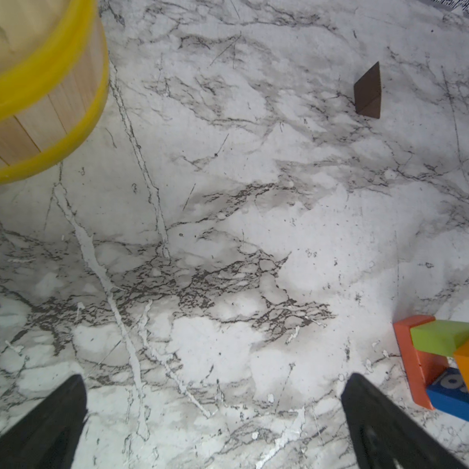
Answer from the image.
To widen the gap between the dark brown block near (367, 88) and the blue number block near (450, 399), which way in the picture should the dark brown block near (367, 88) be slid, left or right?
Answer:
Left
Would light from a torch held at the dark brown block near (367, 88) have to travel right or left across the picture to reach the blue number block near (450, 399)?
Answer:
Right
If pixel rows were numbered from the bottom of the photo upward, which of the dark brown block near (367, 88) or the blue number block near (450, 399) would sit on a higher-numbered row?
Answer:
The dark brown block
